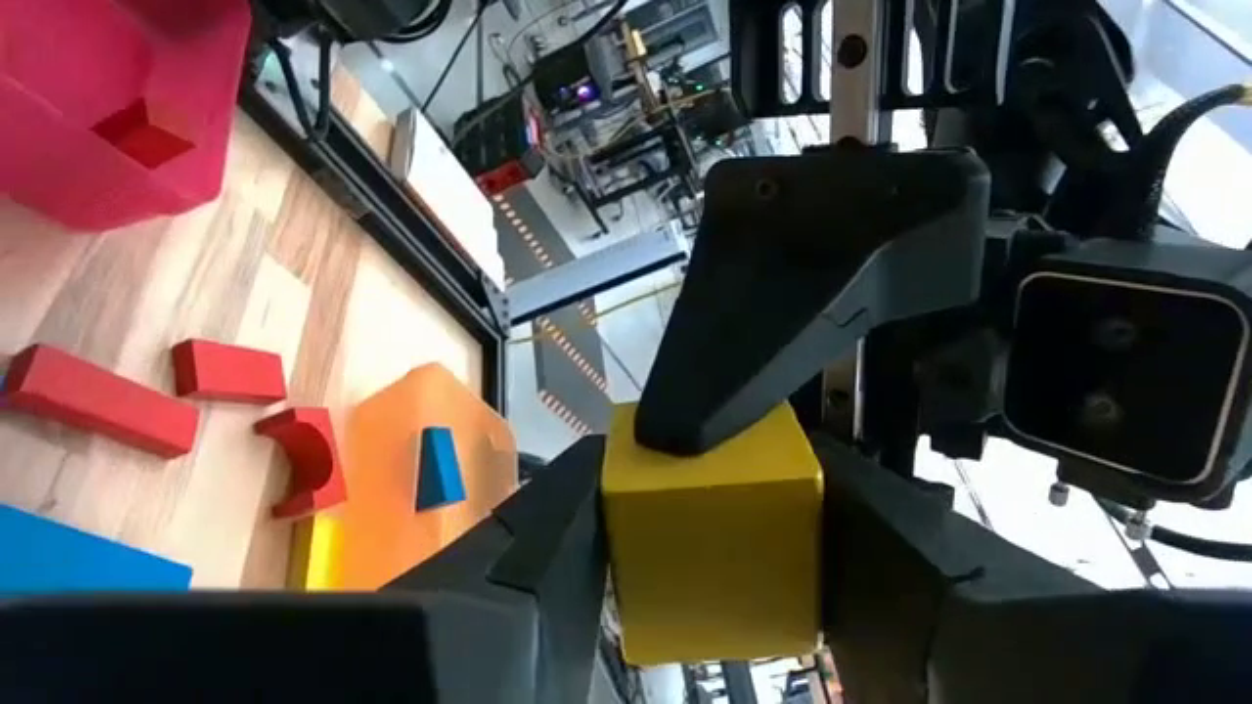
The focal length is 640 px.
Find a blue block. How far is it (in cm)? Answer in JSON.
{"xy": [441, 487], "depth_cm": 48.5}
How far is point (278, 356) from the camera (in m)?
0.391
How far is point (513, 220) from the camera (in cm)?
345.7
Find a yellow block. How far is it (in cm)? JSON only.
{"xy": [711, 515], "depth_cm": 8.7}
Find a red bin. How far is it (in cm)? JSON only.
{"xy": [120, 67], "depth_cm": 36.7}
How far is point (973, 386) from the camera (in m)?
0.153
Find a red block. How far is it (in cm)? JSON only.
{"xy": [59, 388], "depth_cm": 26.7}
